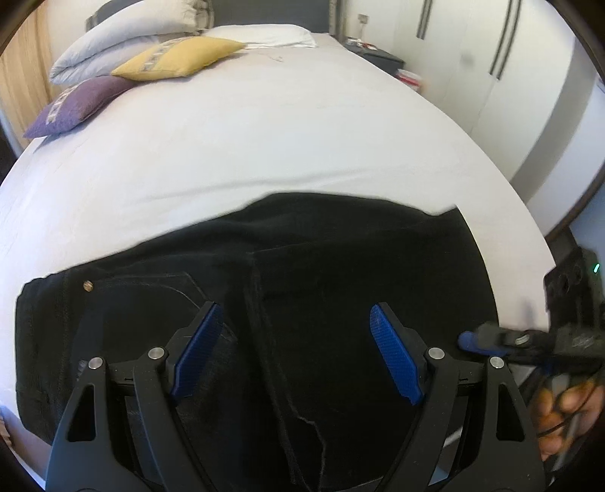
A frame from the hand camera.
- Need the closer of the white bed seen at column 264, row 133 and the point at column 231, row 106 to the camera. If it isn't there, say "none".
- The white bed seen at column 264, row 133.
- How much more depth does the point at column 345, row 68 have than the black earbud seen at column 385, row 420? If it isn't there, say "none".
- none
